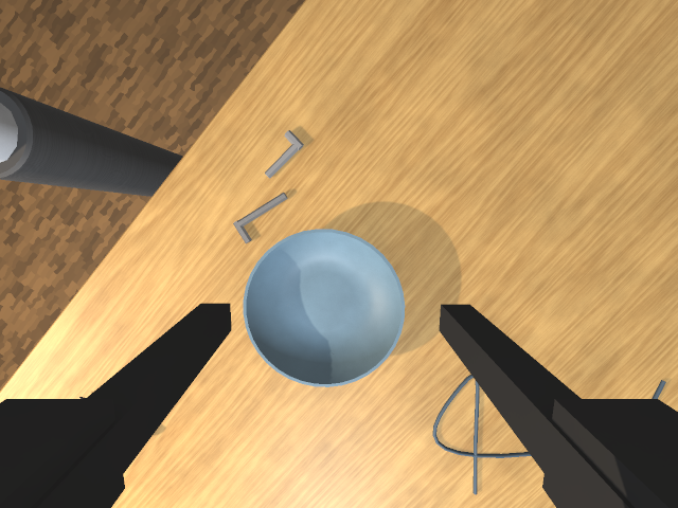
camera range to the point at <114, 360> (inches) = 14.3
camera range to the hex key @ <255, 215> (inches) = 13.2
camera range to the point at <105, 16> (inches) = 42.8
camera range to the bowl @ <323, 308> (inches) = 13.6
